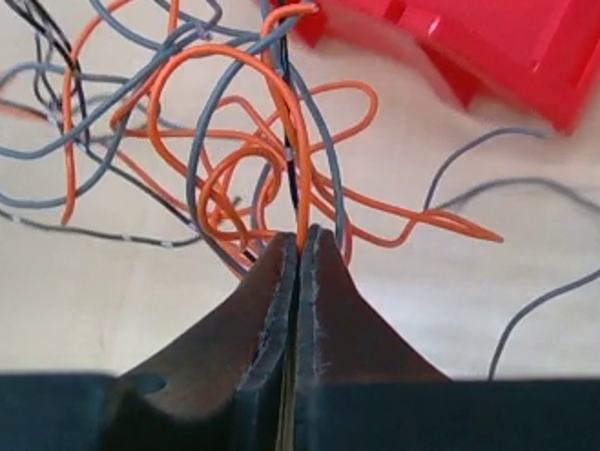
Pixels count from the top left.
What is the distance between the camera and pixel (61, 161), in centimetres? 41.3 cm
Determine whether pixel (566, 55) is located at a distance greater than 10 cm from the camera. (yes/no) yes
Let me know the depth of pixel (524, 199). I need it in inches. 10.9 in
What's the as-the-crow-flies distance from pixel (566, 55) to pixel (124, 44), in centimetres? 26.5 cm
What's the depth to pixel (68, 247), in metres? 0.389 m
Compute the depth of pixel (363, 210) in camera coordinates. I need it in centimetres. 31.0 cm
